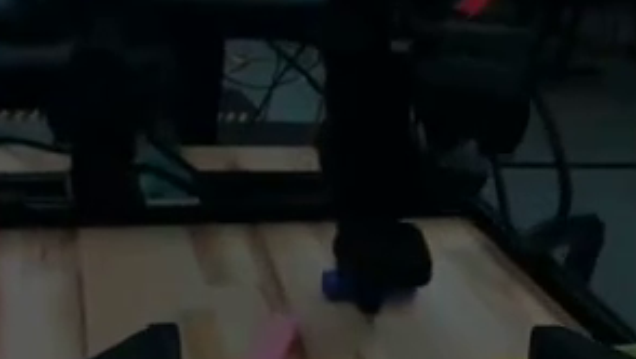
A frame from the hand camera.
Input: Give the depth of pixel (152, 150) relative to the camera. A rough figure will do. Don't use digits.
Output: Twenty-six inches.
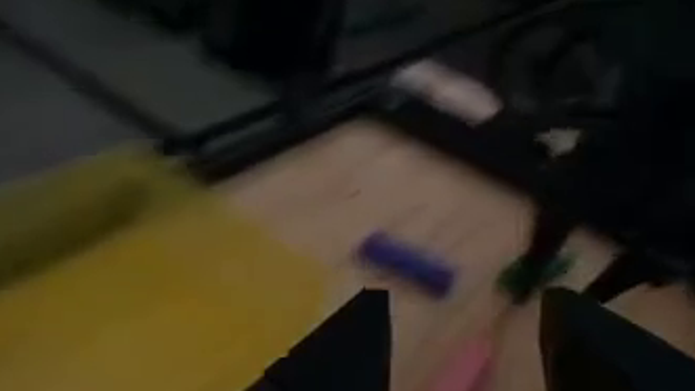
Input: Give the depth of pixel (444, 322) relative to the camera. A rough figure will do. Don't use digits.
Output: Nineteen inches.
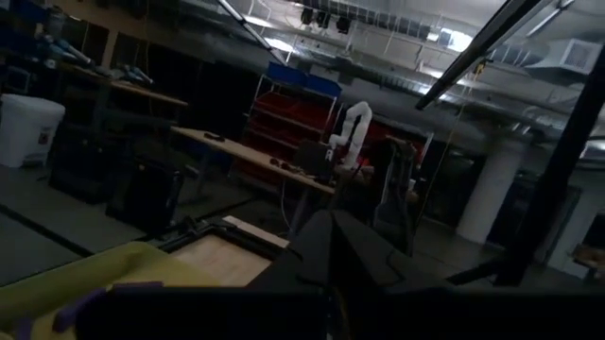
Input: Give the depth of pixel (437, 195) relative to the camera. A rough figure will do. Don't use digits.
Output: One hundred eighty-four inches.
